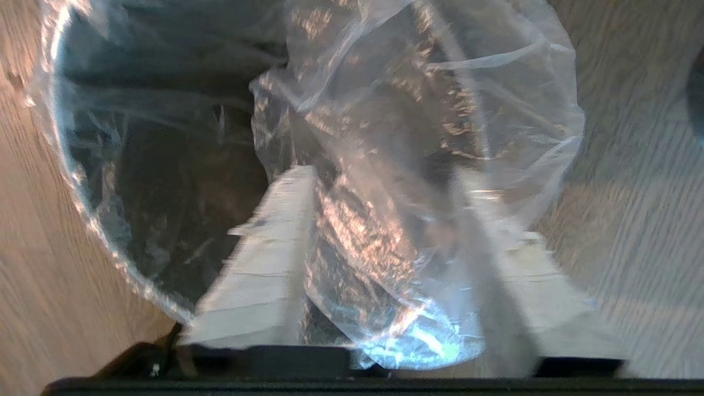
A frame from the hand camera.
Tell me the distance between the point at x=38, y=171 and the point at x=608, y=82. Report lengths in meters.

Close to 0.835 m.

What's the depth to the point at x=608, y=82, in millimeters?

About 360 mm.

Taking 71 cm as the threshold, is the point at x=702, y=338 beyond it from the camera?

no

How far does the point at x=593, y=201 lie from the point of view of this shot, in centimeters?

Somewhere near 41.0 cm.

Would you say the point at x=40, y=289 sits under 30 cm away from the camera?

no

